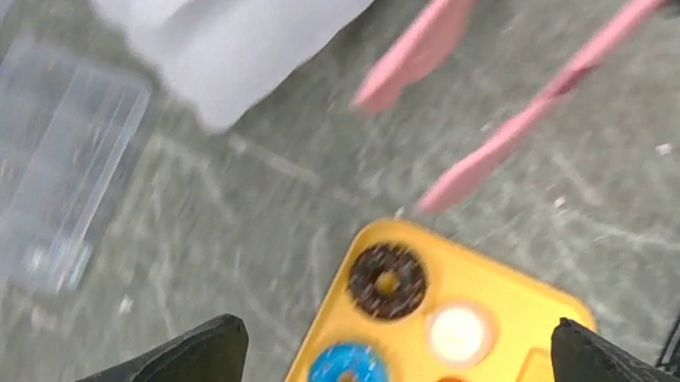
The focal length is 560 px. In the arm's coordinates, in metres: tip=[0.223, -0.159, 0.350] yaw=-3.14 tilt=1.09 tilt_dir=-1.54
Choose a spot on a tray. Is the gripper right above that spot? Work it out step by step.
Tray: at (523, 308)
Spot straight below the gripper: (433, 362)
Offset right in the picture ≈ 0.077 m
Offset up in the picture ≈ 0.046 m
Picture right, in the arm's axes = (cos(yaw), sin(yaw)) = (cos(-3.14), sin(-3.14)) = (-1.000, -0.002)
Picture up, in the arm's axes = (-sin(yaw), cos(yaw)) = (0.002, -1.000)
Move = offset right × picture right + offset up × picture up = 0.077 × (-1.000, -0.002) + 0.046 × (0.002, -1.000) = (-0.077, -0.046) m
New position = tip + move = (0.223, -0.159) + (-0.077, -0.046) = (0.146, -0.205) m
Distance to move = √((-0.077)² + (-0.046)²) = 0.090 m
Lined up (within 0.02 m)? 0.090 ≥ 0.02, so no
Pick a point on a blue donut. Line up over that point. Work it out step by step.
Blue donut: at (349, 373)
Spot straight below the gripper: (433, 362)
Offset right in the picture ≈ -0.069 m
Offset up in the picture ≈ -0.011 m
Picture right, in the arm's axes = (cos(yaw), sin(yaw)) = (cos(-3.14), sin(-3.14)) = (-1.000, -0.002)
Picture up, in the arm's axes = (-sin(yaw), cos(yaw)) = (0.002, -1.000)
Move = offset right × picture right + offset up × picture up = -0.069 × (-1.000, -0.002) + (-0.011) × (0.002, -1.000) = (0.069, 0.011) m
New position = tip + move = (0.223, -0.159) + (0.069, 0.011) = (0.292, -0.148) m
Distance to move = √(0.069² + 0.011²) = 0.070 m
Lined up before moving (within 0.02 m)? 0.070 ≥ 0.02, so no
